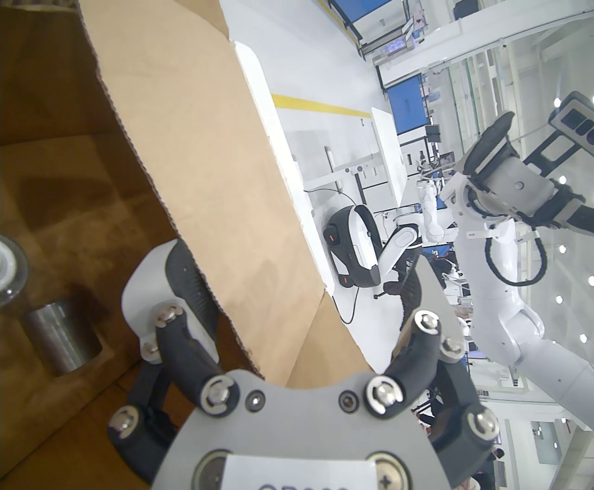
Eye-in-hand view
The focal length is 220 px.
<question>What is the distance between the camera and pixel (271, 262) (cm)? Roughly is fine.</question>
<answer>16 cm</answer>
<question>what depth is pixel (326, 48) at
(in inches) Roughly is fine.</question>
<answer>103 in</answer>
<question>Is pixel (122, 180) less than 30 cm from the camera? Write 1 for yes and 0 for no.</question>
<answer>1</answer>
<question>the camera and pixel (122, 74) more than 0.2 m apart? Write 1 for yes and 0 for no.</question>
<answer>0</answer>
